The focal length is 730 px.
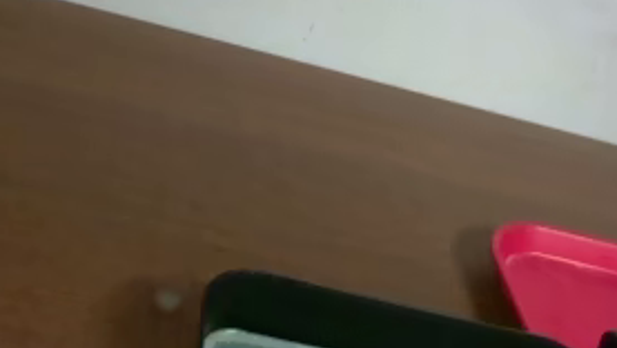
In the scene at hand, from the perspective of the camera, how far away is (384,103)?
24.85 inches

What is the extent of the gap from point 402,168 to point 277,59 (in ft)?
0.53

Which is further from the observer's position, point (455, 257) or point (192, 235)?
point (455, 257)

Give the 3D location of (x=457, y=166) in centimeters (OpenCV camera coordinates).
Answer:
(11.5, -0.7, 58.1)

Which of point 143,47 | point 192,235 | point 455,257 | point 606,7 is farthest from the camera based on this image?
point 606,7

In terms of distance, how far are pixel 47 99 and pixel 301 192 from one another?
0.575 feet

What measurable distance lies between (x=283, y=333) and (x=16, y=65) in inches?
10.81

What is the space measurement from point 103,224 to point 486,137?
0.38 m

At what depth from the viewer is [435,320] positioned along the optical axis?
347 mm

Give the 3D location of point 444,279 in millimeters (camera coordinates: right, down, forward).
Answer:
(79, 62, 445)

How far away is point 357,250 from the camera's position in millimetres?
440

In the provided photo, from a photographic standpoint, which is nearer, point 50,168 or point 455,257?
point 50,168

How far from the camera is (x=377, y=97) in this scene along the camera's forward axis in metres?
0.64

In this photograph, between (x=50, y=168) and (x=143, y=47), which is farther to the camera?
(x=143, y=47)

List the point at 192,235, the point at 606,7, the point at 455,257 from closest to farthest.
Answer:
the point at 192,235
the point at 455,257
the point at 606,7

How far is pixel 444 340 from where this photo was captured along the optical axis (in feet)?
1.15

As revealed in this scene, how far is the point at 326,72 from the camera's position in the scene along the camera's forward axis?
2.118ft

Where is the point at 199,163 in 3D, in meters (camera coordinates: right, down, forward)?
(-0.070, -0.007, 0.455)

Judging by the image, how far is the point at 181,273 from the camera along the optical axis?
1.208ft

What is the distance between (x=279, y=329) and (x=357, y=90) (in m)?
0.34

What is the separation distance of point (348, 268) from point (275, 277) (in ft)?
0.33

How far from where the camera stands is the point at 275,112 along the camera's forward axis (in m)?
0.55

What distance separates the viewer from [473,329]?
1.149 ft
